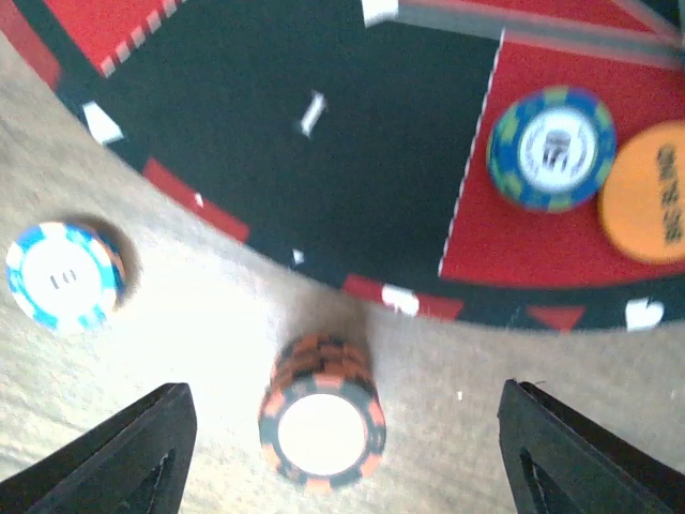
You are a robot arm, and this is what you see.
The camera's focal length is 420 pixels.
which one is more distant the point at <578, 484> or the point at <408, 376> The point at <408, 376>.
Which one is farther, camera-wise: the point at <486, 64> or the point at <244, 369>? The point at <244, 369>.
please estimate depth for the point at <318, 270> About 160 millimeters.
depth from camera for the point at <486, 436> About 176 millimeters.
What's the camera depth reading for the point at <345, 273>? About 160 millimeters.
